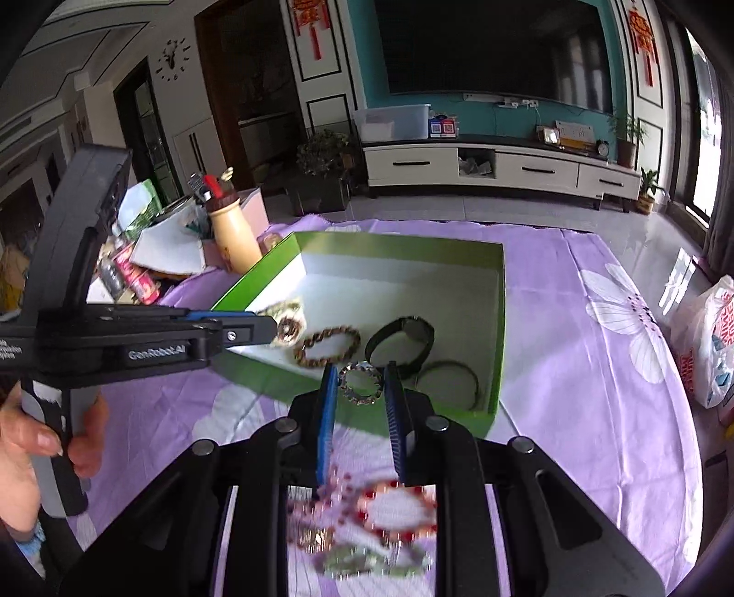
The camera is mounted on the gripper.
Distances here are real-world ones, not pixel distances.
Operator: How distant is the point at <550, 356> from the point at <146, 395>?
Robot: Straight line: 18.7 in.
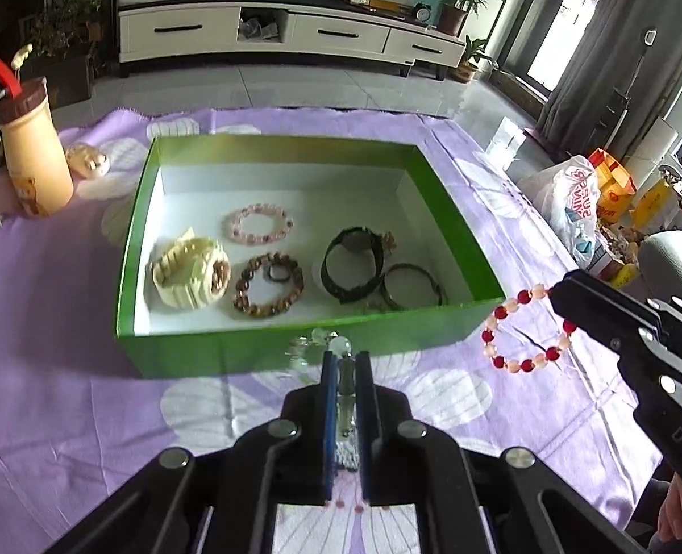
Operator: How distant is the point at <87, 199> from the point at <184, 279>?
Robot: Straight line: 7.6 in.
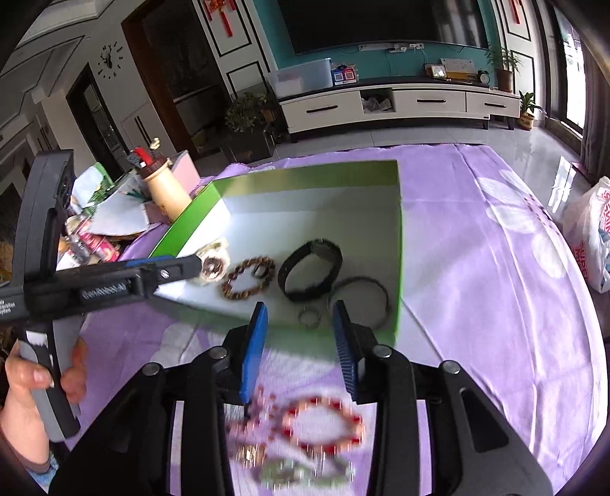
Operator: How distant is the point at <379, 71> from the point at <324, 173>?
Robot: Straight line: 73.4 in.
